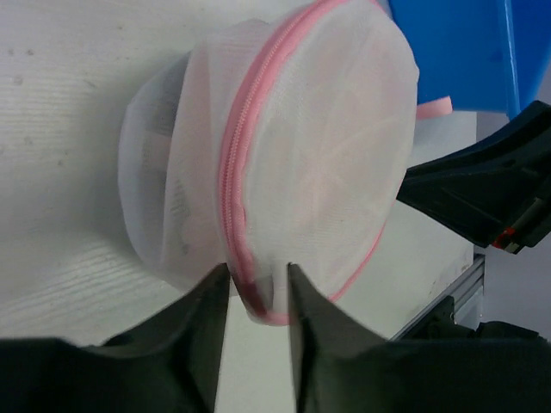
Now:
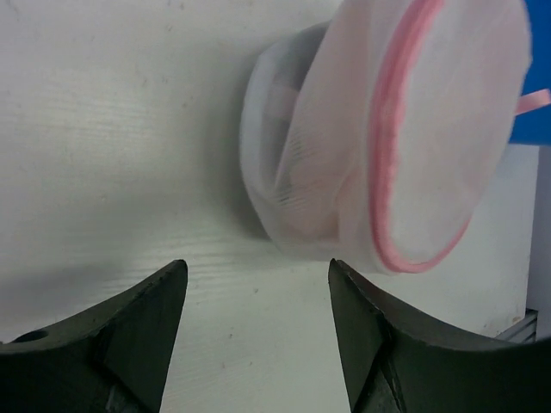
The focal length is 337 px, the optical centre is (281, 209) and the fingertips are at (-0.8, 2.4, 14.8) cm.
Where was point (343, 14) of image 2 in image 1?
[194, 67]
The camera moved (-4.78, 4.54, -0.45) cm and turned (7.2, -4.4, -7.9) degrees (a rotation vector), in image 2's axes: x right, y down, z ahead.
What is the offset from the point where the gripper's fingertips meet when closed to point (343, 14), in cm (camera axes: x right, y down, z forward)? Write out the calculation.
In image 1: (194, 67)
Lens distortion: small
Corrected for the turn = (194, 67) rotated by (-7.2, 4.4, 7.9) degrees = (240, 108)
Disparity in x = 240 - 343 = -103 px
Pixels from centre = 240 - 281 = -41 px
Depth = (focal length * move right - pixels from centre * move ahead) / disparity = (337 * (-4.78) - (-41) * (-0.45)) / (-103) = (-1610.86 - 18.45) / (-103) = -1629.31 / (-103) = 15.8 cm
Right of the camera ≈ 3.0 cm
Down from the camera ≈ -9.3 cm
From the fingertips = (right, down, depth) - fingertips = (3.0, -9.3, 15.8) - (-0.8, 2.4, 14.8) = (3.8, -11.7, 1.0) cm
Would the fingertips close on that exact spot? no
